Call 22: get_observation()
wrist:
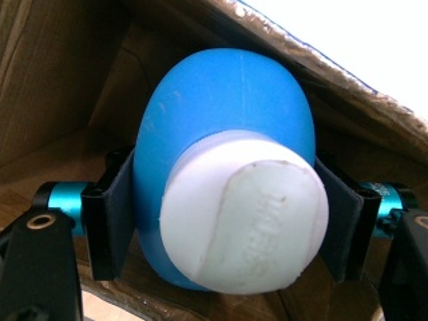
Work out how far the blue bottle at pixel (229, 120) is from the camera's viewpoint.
77 mm.

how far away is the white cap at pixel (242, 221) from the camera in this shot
63 mm.

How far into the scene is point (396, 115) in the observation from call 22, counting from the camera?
86 mm.

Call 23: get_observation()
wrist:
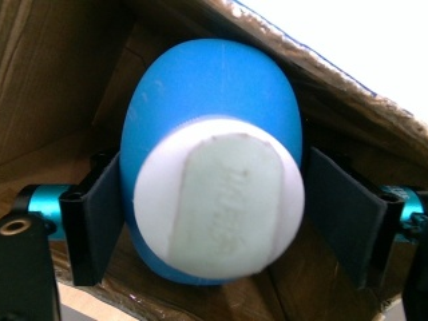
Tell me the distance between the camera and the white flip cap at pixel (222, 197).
65 mm.

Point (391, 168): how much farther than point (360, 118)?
26 mm.

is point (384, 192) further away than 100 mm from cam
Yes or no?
No.

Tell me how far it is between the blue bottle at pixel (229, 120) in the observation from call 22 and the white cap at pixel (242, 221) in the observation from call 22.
27 mm.

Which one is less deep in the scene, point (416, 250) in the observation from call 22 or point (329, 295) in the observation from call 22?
Point (416, 250) in the observation from call 22.

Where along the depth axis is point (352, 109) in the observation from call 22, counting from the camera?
99 mm.

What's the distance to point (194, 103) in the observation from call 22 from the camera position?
80 mm.

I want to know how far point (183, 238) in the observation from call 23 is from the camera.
67 mm.

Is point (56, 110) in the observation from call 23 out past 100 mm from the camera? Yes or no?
Yes.

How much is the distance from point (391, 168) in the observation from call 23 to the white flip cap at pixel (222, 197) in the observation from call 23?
95 mm.

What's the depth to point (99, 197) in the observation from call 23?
75 mm.

